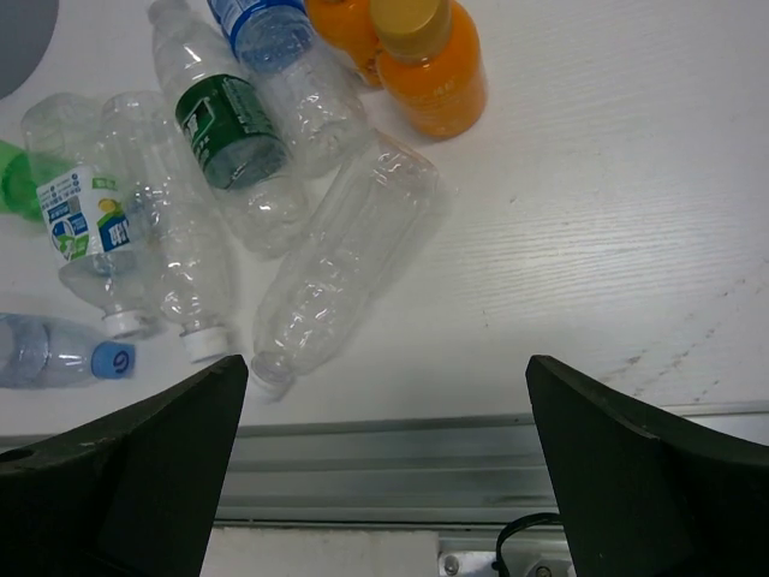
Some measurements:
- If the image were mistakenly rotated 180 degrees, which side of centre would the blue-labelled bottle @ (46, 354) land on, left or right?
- right
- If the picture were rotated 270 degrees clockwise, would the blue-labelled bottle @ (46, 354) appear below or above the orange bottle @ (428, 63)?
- below
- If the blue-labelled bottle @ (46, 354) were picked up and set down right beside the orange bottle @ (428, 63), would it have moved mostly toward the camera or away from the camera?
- toward the camera
